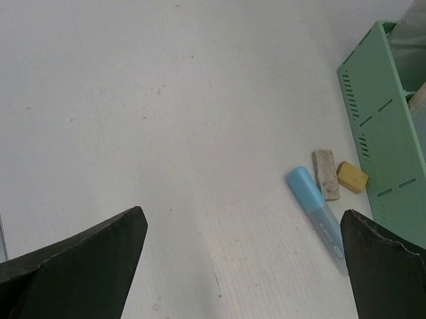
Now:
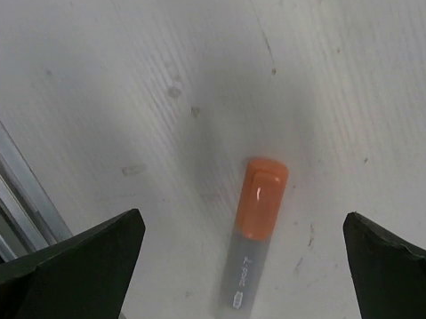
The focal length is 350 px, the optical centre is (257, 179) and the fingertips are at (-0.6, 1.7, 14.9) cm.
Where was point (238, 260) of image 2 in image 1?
out of view
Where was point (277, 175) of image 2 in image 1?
out of view
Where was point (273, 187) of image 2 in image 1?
out of view
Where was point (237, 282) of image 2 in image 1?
out of view
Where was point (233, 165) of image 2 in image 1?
out of view
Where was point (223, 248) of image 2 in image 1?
out of view
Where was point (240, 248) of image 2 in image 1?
out of view
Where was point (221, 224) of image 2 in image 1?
out of view
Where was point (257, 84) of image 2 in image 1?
[209, 304]
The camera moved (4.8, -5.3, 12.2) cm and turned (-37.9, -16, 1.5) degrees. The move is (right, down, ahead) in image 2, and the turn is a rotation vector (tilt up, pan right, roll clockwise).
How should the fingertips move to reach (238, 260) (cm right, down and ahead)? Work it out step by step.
In image 1: out of view, so can't triangulate
Depth by eye ≈ 21.6 cm
Right of the camera = (x - centre x) · depth / focal length = (238 - 257) · 21.6 / 350 = -1.2 cm
Down from the camera = (y - centre y) · depth / focal length = (260 - 179) · 21.6 / 350 = 5.0 cm
Offset = (right, down, depth) - fingertips = (-1.2, 5.0, 21.6) - (-0.6, 1.7, 14.9) = (-0.6, 3.3, 6.7) cm
If I closed now, would that point be between the fingertips? no
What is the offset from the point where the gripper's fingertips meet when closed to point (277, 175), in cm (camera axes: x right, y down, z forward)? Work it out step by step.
In image 1: out of view, so can't triangulate
Depth by eye ≈ 19.1 cm
Right of the camera = (x - centre x) · depth / focal length = (277 - 257) · 19.1 / 350 = 1.1 cm
Down from the camera = (y - centre y) · depth / focal length = (175 - 179) · 19.1 / 350 = -0.2 cm
Offset = (right, down, depth) - fingertips = (1.1, -0.2, 19.1) - (-0.6, 1.7, 14.9) = (1.7, -1.9, 4.2) cm
If I closed now, would that point be between the fingertips? no
